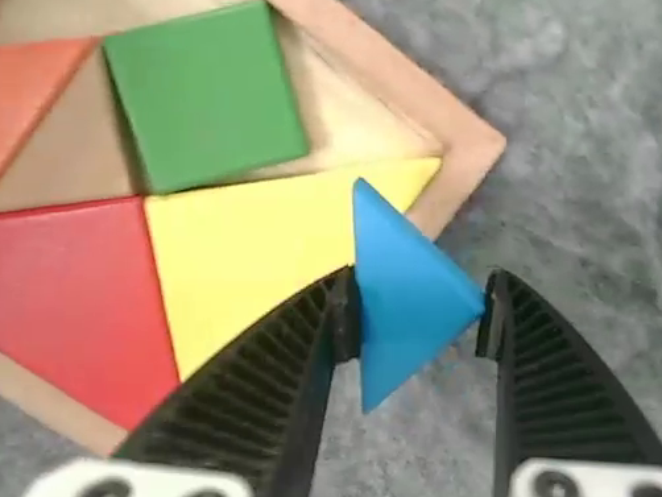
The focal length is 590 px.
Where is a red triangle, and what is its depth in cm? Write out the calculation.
Location: (71, 305)
Opposite edges: (60, 206), (84, 403)
Apparent size = √((84 − 60)² + (403 − 206)²) = 198 px
True size ≈ 4.7 cm
Depth = focal length × true size / apparent size = 590 × 4.7 / 198 = 14.0 cm
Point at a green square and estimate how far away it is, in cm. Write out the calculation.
Location: (209, 100)
Opposite edges: (183, 17), (229, 177)
Apparent size = √((229 − 183)² + (177 − 17)²) = 166 px
True size ≈ 3.6 cm
Depth = focal length × true size / apparent size = 590 × 3.6 / 166 = 12.8 cm
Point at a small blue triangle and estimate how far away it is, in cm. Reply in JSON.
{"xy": [420, 298], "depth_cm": 12.0}
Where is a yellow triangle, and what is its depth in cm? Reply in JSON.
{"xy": [238, 247], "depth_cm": 13.9}
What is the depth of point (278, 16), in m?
0.139
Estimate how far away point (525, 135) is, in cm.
15.1
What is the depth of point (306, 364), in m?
0.097
